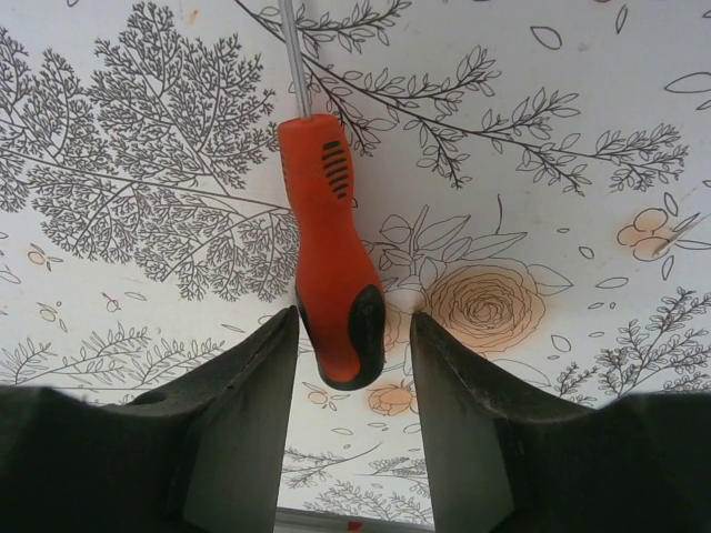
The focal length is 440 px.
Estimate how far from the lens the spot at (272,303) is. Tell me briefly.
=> Looking through the camera, the spot at (272,303) is about 152 millimetres away.
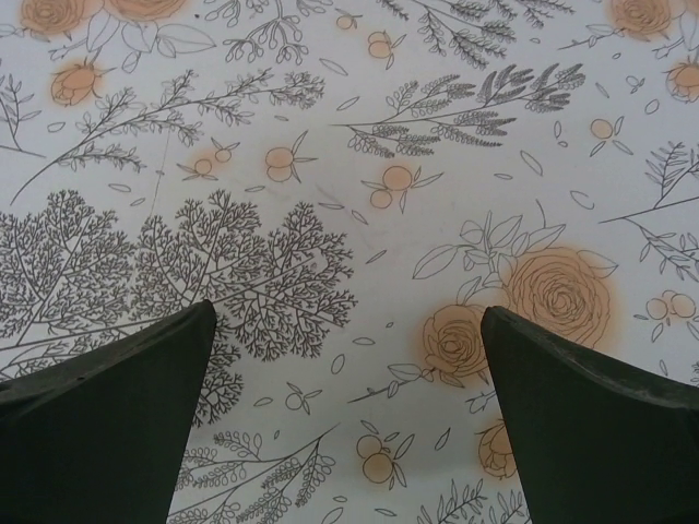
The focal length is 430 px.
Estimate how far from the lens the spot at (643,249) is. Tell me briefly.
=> Looking through the camera, the spot at (643,249) is about 168 millimetres away.
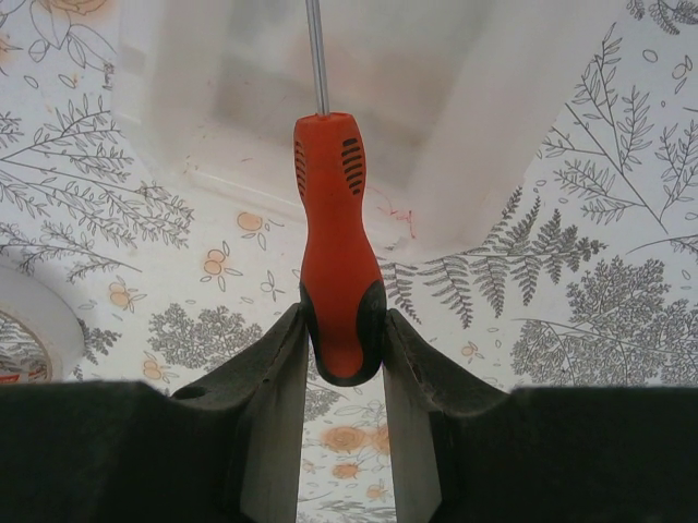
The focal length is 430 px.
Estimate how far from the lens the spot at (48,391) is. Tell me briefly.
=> Looking through the camera, the spot at (48,391) is about 34 millimetres away.
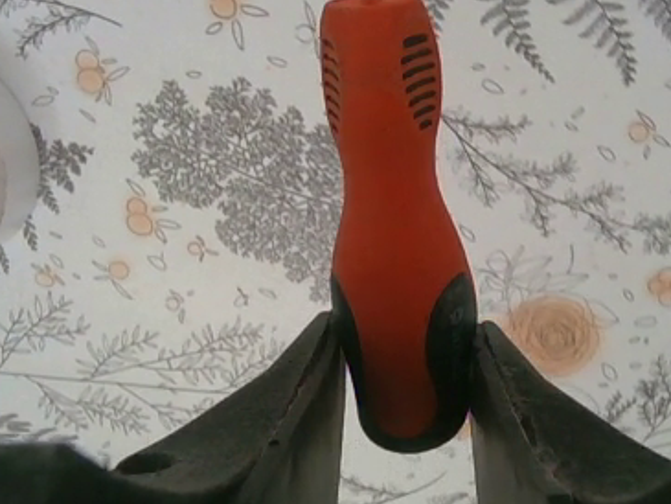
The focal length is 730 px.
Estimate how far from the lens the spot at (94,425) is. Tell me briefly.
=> Looking through the camera, the spot at (94,425) is about 353 millimetres away.
